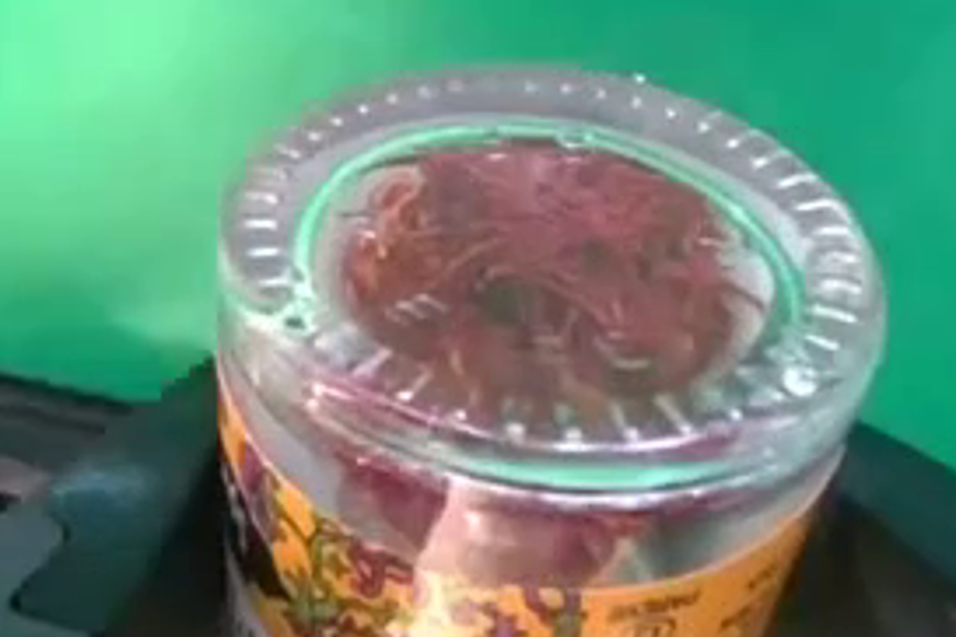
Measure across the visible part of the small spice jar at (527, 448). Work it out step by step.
True size: about 3.7 cm
Endpoints: (225, 448), (838, 448)
Size in the image = 838 - 225 = 613 px
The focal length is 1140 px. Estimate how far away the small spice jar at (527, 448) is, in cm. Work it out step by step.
Distance from the camera = focal length * true size / size in the image = 1140 * 3.7 / 613 = 6.9 cm
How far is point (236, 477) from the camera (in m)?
0.076
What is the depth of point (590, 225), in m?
0.075
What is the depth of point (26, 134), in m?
0.173
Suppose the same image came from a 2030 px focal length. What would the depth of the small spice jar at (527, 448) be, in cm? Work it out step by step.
Distance from the camera = focal length * true size / size in the image = 2030 * 3.7 / 613 = 12.3 cm
